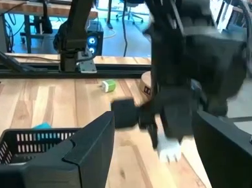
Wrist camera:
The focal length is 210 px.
Input: The block at 169,150 sideways from the fingers: how far?
Output: right 4.0 cm
Input: Would the hand remain short of the block at 169,150 following a 25 cm forward move along its axis?
Output: no
